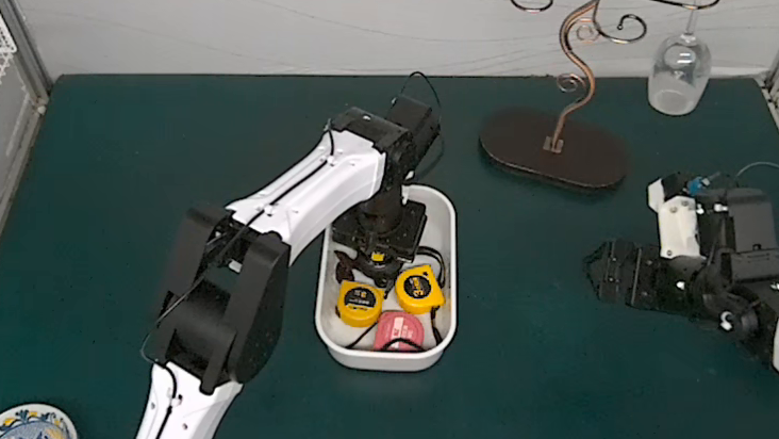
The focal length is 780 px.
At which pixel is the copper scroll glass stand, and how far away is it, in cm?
(526, 143), 113.6 cm
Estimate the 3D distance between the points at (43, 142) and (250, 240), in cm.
67.3
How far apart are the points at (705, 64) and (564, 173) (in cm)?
25.8
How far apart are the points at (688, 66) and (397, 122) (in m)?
0.379
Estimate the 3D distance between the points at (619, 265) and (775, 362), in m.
0.203
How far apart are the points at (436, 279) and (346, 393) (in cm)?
17.9
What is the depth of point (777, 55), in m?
1.239
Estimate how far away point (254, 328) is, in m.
0.598
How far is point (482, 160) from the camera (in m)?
1.139
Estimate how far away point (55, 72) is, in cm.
124.6
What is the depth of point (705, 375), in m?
0.925
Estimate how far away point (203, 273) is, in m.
0.666
